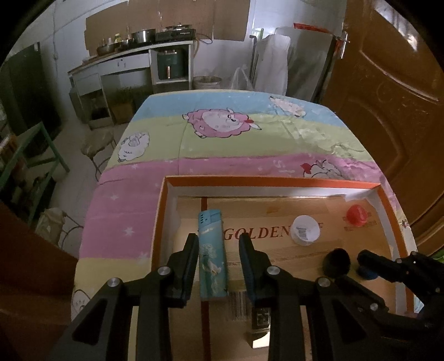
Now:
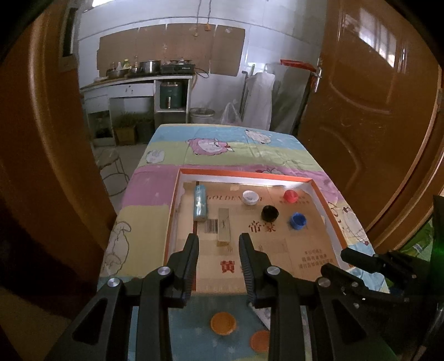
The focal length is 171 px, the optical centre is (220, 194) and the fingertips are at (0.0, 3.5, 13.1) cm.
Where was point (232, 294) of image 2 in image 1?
out of view
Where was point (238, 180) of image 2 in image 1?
[280, 192]
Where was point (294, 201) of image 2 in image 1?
[362, 225]
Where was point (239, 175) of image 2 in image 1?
[280, 184]
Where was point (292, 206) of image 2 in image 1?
[358, 234]
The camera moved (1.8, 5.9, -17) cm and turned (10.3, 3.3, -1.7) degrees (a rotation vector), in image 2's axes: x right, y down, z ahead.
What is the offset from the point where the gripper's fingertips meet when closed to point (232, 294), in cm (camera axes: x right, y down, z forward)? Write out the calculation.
In image 1: out of view, so can't triangulate
Depth by eye ≈ 19.7 cm
Right of the camera ≈ 1.6 cm
Down from the camera ≈ 13.2 cm
Offset = (right, down, depth) - fingertips = (1.6, 13.2, 19.7) - (0.0, 3.5, 13.1) = (1.6, 9.7, 6.6) cm
Between the fingers? no
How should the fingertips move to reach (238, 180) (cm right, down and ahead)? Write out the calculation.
In image 1: (280, 192)
Lens distortion: small
Corrected for the turn = (280, 192) rotated by (-10.3, -3.3, 1.7) degrees = (270, 224)
Disparity in y = 224 - 180 = 44 px
Pixels from centre = 224 - 194 = 30 px
Depth = (focal length × move down - pixels from centre × move ahead) / disparity = (171 × 5.9 - 30 × (-17)) / 44 = (1008.9 - (-510)) / 44 = 1518.9 / 44 = 34.5 cm
Right of the camera = (x - centre x) × depth / focal length = (238 - 220) × 34.5 / 171 = 3.6 cm
Down from the camera = (y - centre y) × depth / focal length = (180 - 194) × 34.5 / 171 = -2.8 cm
Offset = (right, down, depth) - fingertips = (3.6, -2.8, 34.5) - (0.0, 3.5, 13.1) = (3.6, -6.3, 21.4) cm
Between the fingers? no
